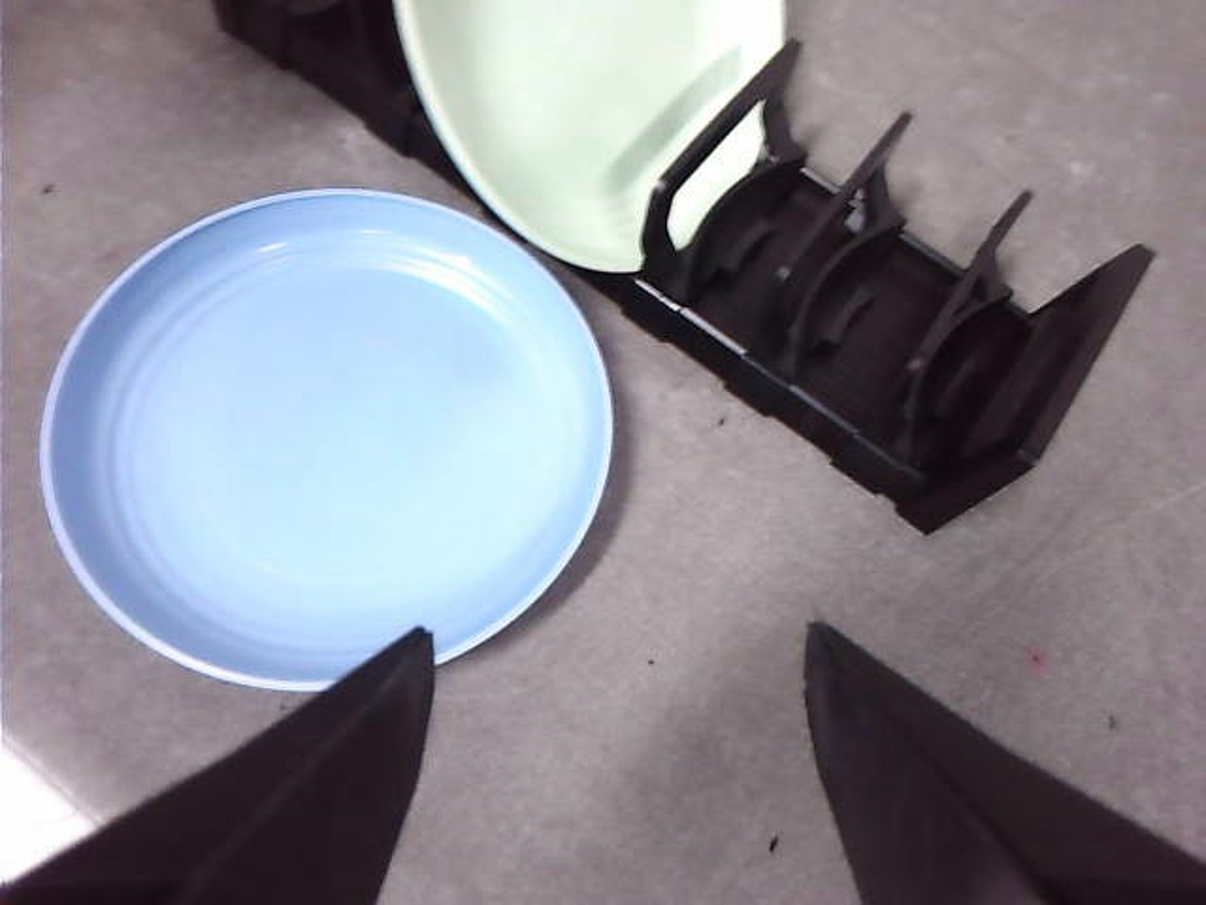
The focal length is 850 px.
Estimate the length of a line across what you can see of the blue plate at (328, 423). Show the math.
Actual size ≈ 19.9 cm
Opposite edges: (45, 497), (603, 375)
Apparent size = √((603 − 45)² + (497 − 375)²) = 571 px
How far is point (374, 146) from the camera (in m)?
0.39
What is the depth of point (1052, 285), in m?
0.42
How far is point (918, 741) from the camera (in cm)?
8.6
